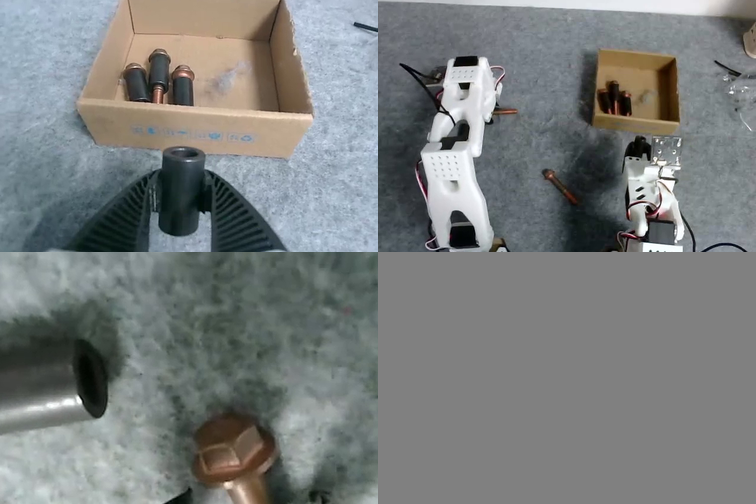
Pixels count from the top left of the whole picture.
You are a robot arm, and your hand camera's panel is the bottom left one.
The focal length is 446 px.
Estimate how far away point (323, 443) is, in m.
0.126
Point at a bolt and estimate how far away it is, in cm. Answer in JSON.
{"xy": [234, 453], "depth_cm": 11.3}
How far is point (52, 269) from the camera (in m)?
0.110
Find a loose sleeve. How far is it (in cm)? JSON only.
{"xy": [17, 387], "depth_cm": 11.1}
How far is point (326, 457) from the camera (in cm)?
12.8
